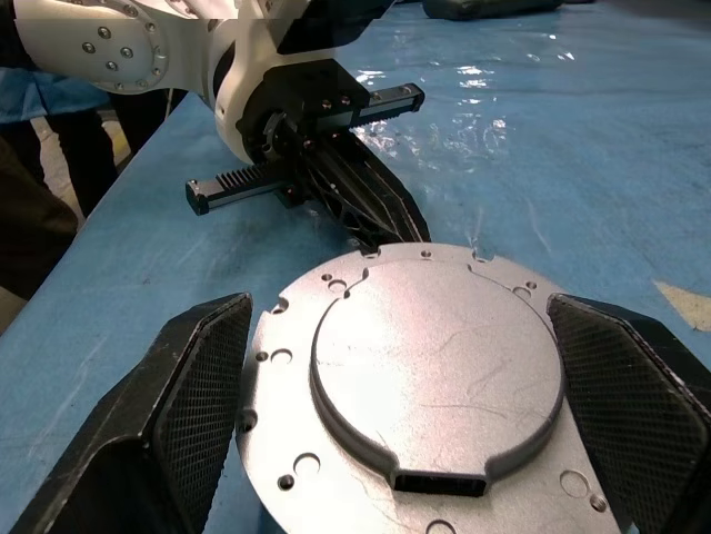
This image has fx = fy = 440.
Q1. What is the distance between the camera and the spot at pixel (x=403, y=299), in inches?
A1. 3.9 inches

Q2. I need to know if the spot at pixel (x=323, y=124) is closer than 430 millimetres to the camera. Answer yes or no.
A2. yes

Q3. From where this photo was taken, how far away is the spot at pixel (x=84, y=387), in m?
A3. 0.157 metres

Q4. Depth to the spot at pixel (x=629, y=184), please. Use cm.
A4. 24.3 centimetres

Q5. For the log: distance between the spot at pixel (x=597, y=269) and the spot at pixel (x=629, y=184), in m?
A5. 0.089 metres

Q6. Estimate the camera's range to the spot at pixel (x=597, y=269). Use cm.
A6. 18.7 centimetres

